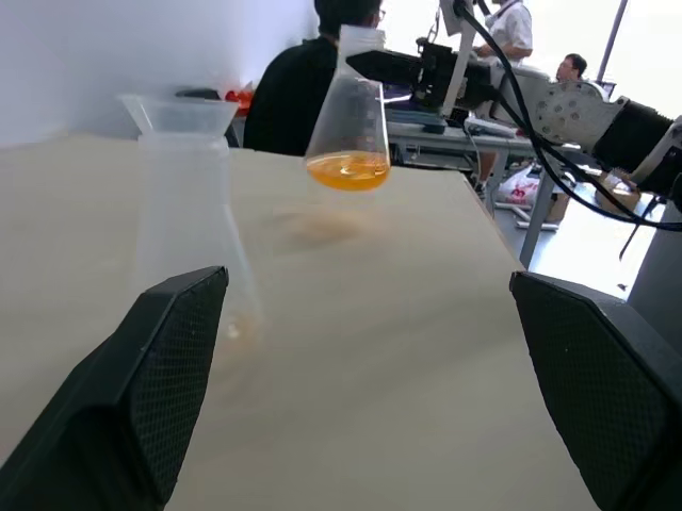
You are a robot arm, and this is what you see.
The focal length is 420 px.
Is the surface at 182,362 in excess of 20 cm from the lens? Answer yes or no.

No.

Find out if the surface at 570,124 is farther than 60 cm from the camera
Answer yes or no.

No.

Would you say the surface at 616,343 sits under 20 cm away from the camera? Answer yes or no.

Yes.

